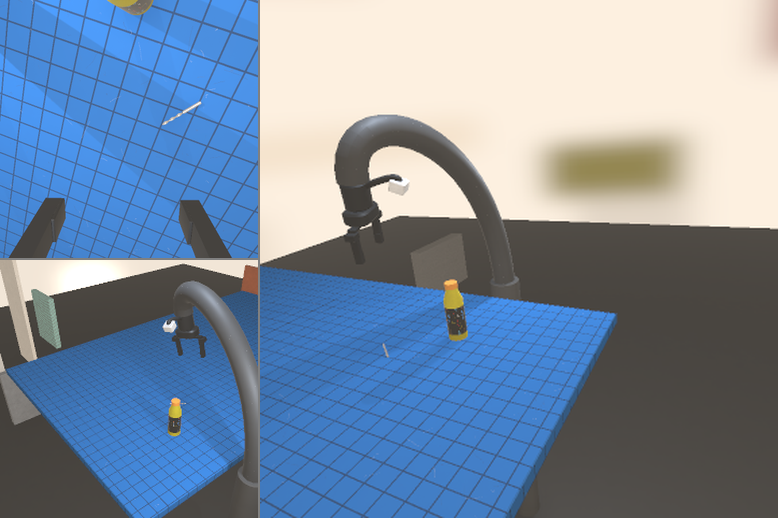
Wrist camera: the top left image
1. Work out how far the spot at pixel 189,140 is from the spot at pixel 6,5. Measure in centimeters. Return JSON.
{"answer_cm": 34.2}
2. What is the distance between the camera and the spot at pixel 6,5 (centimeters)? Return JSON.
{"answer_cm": 36.9}
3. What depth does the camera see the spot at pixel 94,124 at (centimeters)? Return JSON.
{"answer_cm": 40.3}
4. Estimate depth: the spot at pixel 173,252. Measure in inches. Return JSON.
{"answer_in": 18.0}
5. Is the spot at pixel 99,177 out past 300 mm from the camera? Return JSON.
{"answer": true}
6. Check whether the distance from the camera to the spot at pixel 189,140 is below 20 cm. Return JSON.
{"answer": false}
